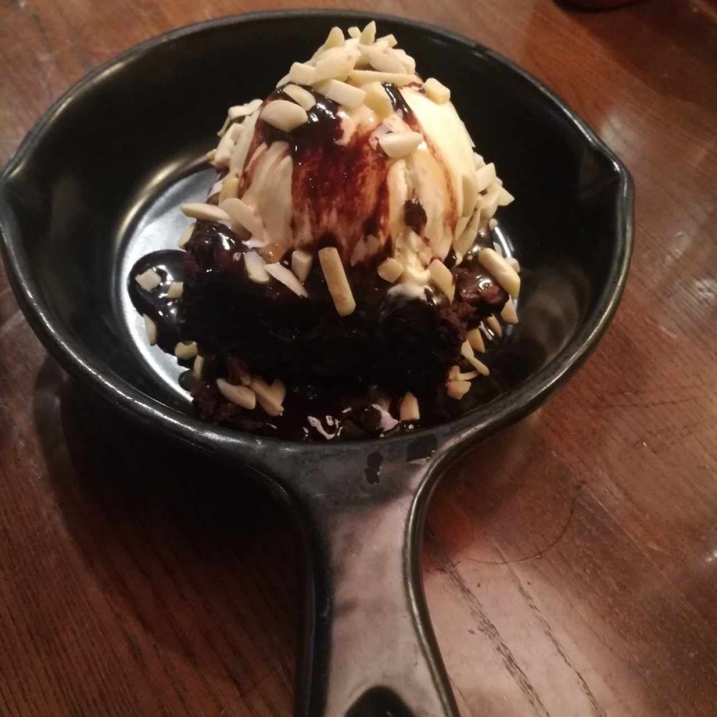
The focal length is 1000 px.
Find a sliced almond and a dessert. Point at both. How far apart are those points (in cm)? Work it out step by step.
Sliced almond: pixel (337, 280), depth ≈ 24.6 cm
Dessert: pixel (338, 255), depth ≈ 24.7 cm
Difference in the image plane ≈ 0.6 cm
Depth difference = 24.7 − 24.6 = 0.1 cm
Total distance = √(difference in the image plane² + depth difference²) = √(0.6² + 0.1²) = 0.6 cm
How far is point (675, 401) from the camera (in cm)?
29.0
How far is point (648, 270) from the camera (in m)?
0.32
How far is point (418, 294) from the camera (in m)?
0.25
